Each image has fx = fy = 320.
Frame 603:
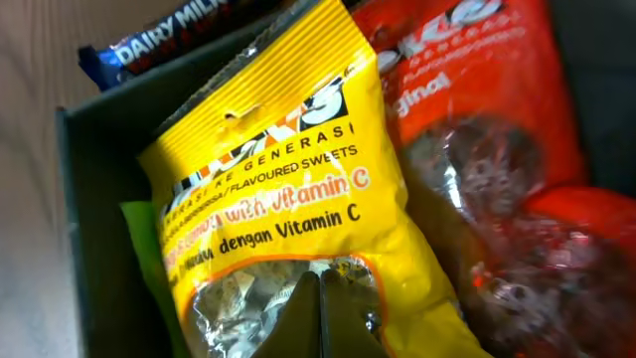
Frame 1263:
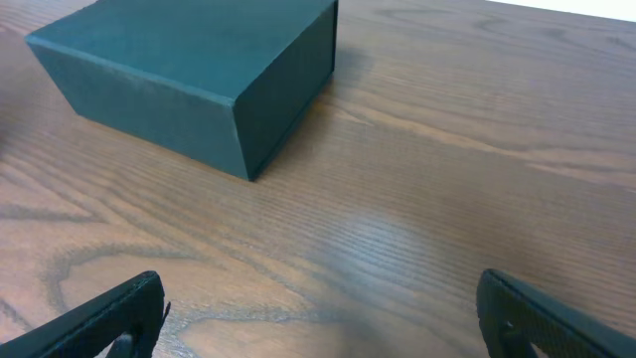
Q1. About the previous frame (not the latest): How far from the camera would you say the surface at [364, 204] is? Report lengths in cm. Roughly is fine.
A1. 9

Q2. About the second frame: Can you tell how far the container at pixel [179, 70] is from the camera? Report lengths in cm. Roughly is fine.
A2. 23

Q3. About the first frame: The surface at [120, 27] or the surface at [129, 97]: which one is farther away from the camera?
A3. surface at [120, 27]

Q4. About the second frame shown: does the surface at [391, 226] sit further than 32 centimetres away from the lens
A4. no

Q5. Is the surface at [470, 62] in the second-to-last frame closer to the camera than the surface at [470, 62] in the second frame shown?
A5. yes

